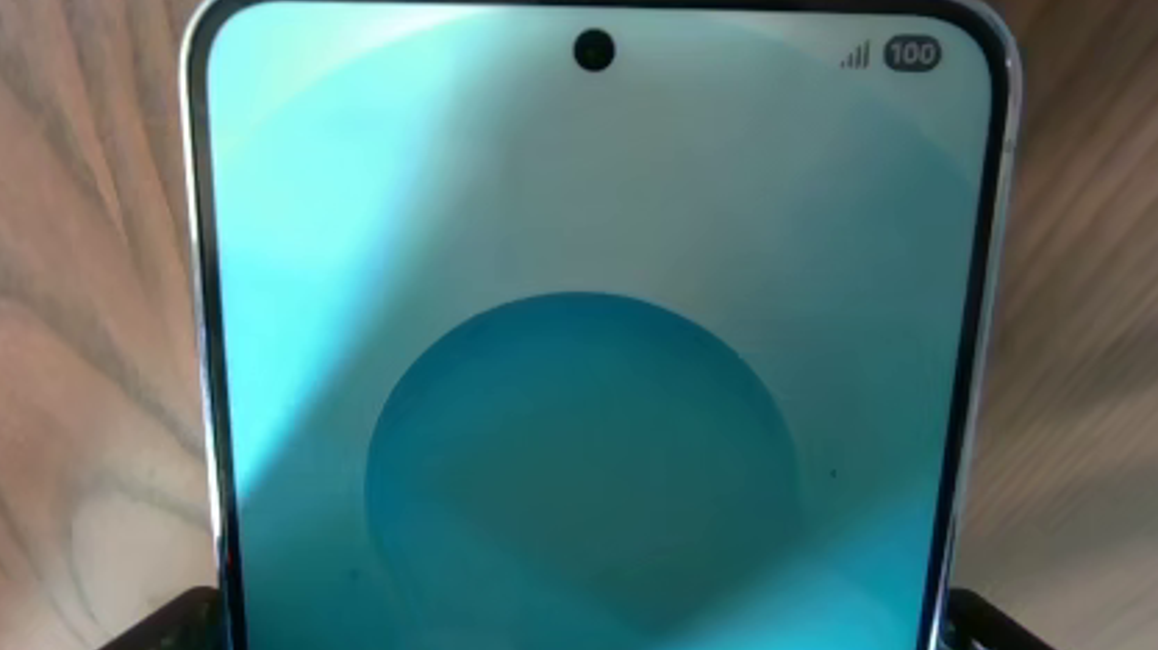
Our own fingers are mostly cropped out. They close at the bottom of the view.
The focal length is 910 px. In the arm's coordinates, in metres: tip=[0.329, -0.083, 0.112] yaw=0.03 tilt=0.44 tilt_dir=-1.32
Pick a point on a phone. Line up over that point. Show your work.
Phone: at (595, 209)
Where the gripper would land: (559, 645)
Error right in the picture ≈ 0.005 m
Error up in the picture ≈ 0.045 m
Picture right, in the arm's axes = (cos(yaw), sin(yaw)) = (cos(0.03), sin(0.03)) = (1.000, 0.030)
Picture up, in the arm's axes = (-sin(yaw), cos(yaw)) = (-0.030, 1.000)
Move = error right × picture right + error up × picture up = 0.005 × (1.000, 0.030) + 0.045 × (-0.030, 1.000) = (0.004, 0.045) m
Target = tip + move = (0.329, -0.083) + (0.004, 0.045) = (0.333, -0.038) m
Length of the move = √(0.004² + 0.045²) = 0.045 m
Lined up before moving (within 0.02 m)? 0.045 ≥ 0.02, so no
